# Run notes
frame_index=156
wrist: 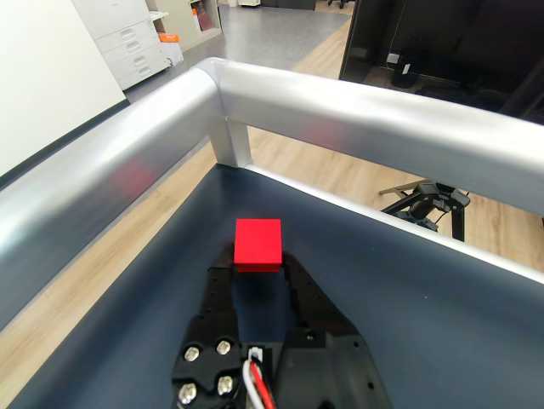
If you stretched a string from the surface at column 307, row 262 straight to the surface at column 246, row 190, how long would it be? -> Looks like 0.081 metres.
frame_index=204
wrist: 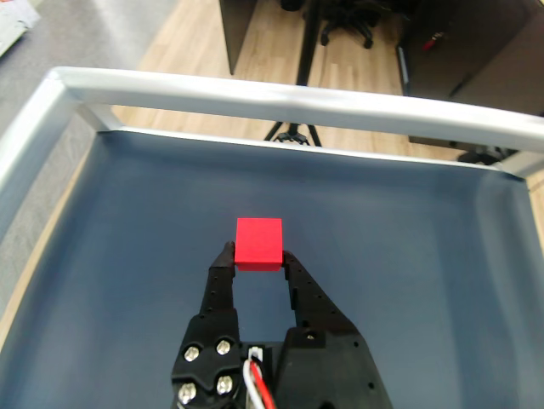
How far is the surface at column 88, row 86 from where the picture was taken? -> Looks like 0.222 metres.
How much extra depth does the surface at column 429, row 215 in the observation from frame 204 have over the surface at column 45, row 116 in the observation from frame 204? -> Around 0.057 metres, I think.
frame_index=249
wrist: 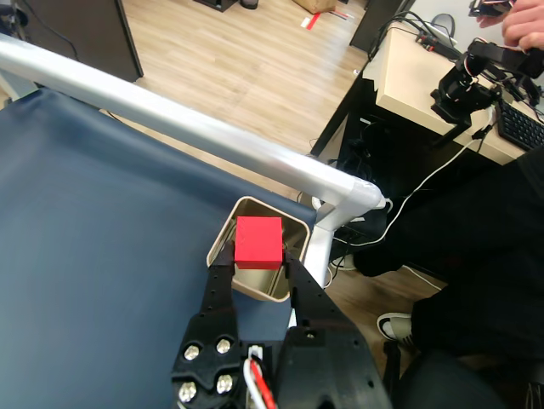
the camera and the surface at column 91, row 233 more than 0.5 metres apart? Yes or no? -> No.
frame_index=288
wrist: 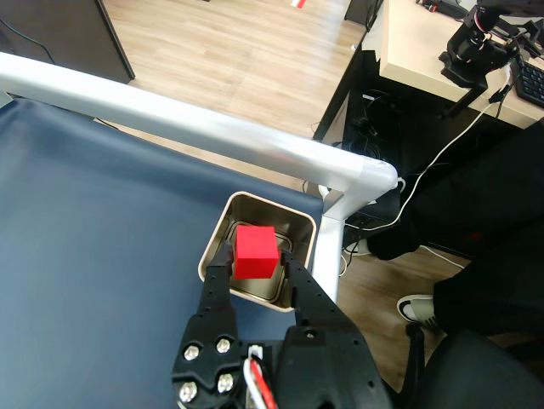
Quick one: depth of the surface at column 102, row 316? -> 0.196 metres.
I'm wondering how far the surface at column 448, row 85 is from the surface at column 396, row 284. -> Just about 0.891 metres.
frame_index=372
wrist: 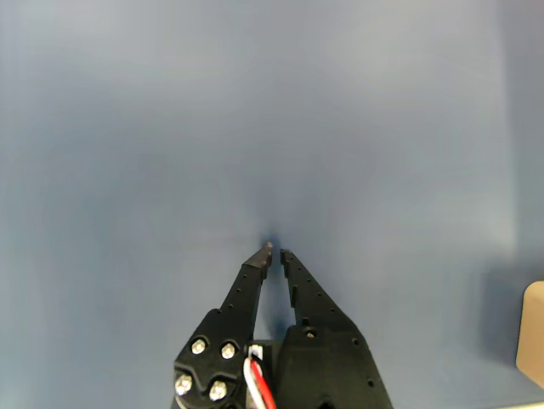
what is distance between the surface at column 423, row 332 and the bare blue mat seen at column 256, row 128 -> Approximately 0.183 metres.
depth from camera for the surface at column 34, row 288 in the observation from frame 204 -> About 0.217 metres.
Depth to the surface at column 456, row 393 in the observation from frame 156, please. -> Estimated at 0.102 metres.
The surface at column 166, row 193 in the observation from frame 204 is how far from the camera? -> Depth: 0.267 metres.
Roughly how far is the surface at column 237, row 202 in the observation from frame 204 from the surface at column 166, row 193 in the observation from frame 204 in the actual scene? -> Around 0.092 metres, point to point.
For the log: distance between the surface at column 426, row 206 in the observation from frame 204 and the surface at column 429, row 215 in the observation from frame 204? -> Roughly 0.012 metres.
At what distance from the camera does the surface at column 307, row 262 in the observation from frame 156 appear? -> Maybe 0.146 metres.
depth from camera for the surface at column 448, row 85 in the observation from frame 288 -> Depth: 0.401 metres.
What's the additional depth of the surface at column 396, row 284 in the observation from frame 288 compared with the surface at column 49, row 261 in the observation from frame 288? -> The gap is 0.789 metres.
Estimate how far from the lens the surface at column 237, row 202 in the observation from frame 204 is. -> Approximately 0.265 metres.
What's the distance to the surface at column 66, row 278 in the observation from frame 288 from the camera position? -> It's 0.202 metres away.
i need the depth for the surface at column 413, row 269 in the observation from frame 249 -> I'd say 1.143 metres.
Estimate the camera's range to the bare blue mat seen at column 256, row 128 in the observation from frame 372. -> Looks like 0.151 metres.
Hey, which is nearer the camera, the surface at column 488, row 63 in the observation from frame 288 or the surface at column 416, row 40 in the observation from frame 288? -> Closer: the surface at column 488, row 63 in the observation from frame 288
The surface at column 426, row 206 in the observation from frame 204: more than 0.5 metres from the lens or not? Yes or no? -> No.
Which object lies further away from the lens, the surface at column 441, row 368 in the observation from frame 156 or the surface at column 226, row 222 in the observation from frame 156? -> the surface at column 226, row 222 in the observation from frame 156
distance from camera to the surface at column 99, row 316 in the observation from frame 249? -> I'd say 0.206 metres.
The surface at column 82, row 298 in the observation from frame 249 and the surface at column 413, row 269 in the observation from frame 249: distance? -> roughly 1.387 metres
